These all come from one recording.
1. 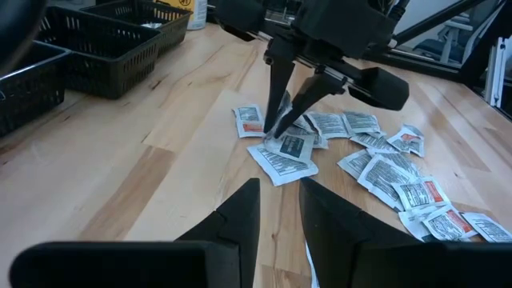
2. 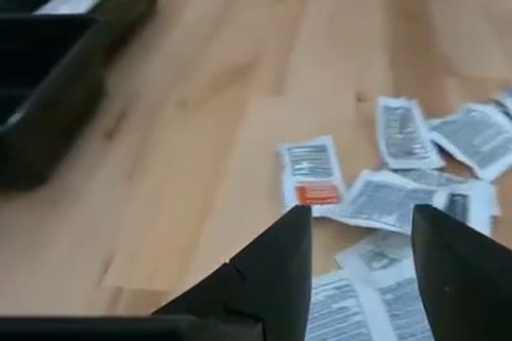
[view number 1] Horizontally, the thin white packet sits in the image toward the right.
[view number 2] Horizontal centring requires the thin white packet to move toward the left.
